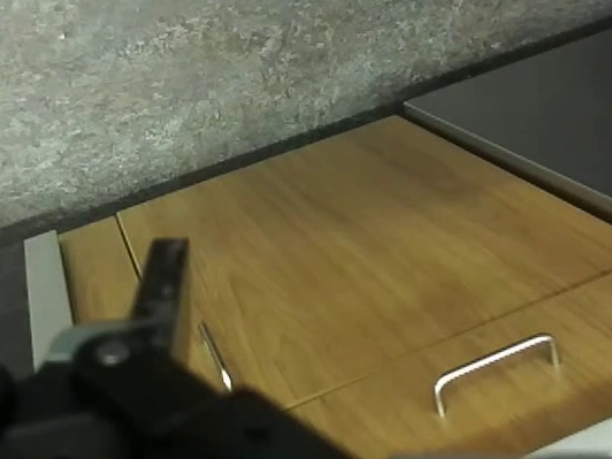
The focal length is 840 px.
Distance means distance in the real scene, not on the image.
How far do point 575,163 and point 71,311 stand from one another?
0.590 m

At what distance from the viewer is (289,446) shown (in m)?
0.092

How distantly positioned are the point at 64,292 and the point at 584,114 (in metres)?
0.681

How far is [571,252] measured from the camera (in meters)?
0.832

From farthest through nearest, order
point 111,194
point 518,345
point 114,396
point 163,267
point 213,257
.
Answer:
point 111,194, point 213,257, point 518,345, point 163,267, point 114,396

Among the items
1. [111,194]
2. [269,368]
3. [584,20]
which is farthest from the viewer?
[584,20]

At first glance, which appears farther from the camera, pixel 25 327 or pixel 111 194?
pixel 111 194

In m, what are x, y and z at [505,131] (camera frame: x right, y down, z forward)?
(0.255, -0.127, 1.101)

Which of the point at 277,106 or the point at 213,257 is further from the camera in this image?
the point at 277,106

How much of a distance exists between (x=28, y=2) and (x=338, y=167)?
512 mm

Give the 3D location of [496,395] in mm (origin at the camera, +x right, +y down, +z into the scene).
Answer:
(146, 127, 676)

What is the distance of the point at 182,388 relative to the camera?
10.7cm

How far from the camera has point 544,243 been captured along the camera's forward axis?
0.858m

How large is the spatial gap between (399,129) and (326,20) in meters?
0.231

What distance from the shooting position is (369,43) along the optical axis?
4.509 ft

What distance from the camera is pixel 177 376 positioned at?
112 millimetres

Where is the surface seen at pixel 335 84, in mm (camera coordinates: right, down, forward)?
(47, -239, 1380)

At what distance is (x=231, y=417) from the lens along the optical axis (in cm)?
9.6

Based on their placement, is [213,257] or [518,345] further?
[213,257]

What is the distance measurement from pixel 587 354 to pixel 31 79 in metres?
0.889

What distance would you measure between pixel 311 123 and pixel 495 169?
424 millimetres

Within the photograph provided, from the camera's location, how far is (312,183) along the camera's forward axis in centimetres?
115.5

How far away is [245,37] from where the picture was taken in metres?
1.305
